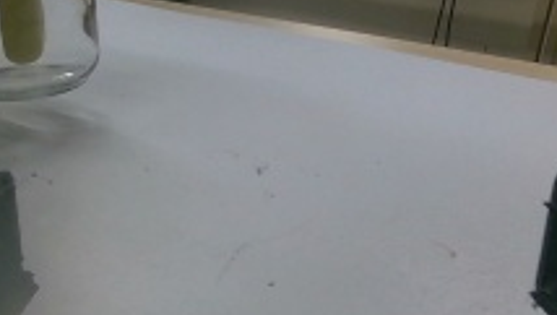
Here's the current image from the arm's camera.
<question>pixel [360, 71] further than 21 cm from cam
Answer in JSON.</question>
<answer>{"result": true}</answer>
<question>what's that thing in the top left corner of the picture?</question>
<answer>a clear glass container</answer>
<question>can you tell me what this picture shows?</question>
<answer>a white tabletop with some dark marks on it, a clear glass container with something yellowish-green inside at the top left, and dark gripper fingers at the left and right edges.</answer>
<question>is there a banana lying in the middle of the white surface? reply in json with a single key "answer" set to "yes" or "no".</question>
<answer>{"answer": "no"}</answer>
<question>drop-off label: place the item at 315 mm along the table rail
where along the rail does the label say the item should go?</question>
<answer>315 mm</answer>
